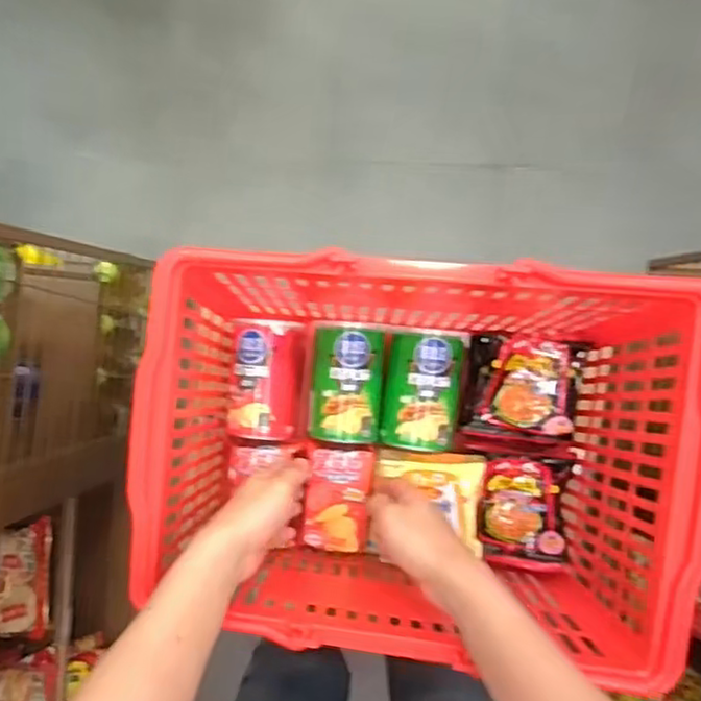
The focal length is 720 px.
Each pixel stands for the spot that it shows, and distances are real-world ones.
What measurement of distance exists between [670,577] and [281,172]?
1073mm

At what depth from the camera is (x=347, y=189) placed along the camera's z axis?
142.8cm

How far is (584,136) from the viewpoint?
4.645ft

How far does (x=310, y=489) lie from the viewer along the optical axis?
698 mm

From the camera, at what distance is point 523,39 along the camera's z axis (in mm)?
1449

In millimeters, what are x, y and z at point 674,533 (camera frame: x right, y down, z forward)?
(218, 130, 547)

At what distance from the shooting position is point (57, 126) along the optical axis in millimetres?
1412

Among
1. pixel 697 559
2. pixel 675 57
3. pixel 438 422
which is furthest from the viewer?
pixel 675 57

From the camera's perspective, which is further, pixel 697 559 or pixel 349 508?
pixel 349 508

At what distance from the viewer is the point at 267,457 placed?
69.4 centimetres

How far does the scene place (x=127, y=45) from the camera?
1.439m

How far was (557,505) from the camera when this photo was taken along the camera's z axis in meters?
0.703

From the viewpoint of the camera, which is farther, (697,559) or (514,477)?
(514,477)

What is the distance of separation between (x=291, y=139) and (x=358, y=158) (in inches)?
5.22

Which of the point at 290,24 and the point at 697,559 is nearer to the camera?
the point at 697,559

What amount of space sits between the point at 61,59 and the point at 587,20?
98.8 cm

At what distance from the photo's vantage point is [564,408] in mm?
686

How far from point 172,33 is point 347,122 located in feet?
1.296

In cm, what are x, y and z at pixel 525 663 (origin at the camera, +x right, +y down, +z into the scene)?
(10.3, 19.4, 45.9)

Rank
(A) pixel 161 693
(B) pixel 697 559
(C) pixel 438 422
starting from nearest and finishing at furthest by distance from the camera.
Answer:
1. (A) pixel 161 693
2. (B) pixel 697 559
3. (C) pixel 438 422

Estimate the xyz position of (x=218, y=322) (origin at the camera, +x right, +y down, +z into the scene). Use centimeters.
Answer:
(-13.3, -2.6, 70.1)

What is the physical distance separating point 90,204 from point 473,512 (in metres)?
1.053

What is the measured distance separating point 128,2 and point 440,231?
30.37 inches
